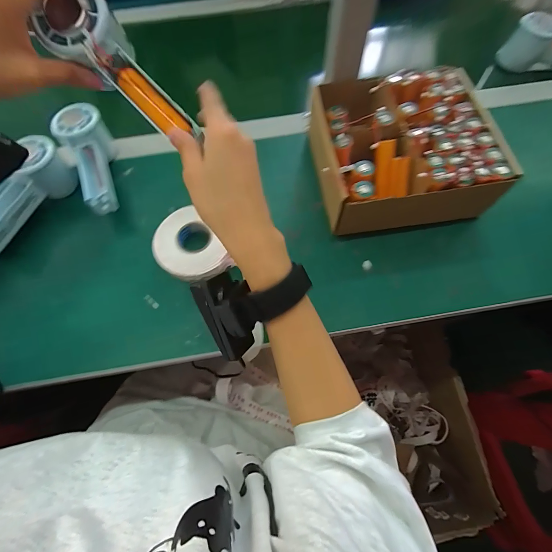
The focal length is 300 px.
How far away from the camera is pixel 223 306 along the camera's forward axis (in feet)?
0.739

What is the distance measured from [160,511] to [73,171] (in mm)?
450

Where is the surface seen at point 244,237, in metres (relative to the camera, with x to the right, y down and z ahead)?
(-0.023, -0.028, 0.216)

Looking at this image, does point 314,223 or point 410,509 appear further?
point 314,223

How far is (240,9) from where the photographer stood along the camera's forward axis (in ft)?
1.947

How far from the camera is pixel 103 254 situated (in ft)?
1.226

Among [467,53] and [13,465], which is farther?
[467,53]

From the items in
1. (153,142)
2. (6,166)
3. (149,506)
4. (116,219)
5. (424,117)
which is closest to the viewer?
(149,506)

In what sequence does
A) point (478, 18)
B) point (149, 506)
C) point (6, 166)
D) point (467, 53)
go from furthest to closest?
point (467, 53), point (478, 18), point (6, 166), point (149, 506)

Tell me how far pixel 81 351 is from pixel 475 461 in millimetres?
803

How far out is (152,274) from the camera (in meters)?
0.357

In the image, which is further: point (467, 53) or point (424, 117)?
point (467, 53)

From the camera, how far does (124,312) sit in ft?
1.133

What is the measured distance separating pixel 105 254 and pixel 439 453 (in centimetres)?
84.7

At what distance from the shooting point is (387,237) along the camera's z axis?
372mm

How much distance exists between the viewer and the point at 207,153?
213 mm

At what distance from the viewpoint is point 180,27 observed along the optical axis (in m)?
0.572

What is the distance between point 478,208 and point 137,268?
420 millimetres

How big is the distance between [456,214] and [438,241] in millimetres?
39

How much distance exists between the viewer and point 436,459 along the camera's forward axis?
728mm

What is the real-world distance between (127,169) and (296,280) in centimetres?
34.3

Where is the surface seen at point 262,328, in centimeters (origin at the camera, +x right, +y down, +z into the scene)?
(-1.5, 5.8, 32.5)

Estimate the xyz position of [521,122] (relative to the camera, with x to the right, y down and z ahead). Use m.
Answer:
(0.373, -0.233, 0.450)
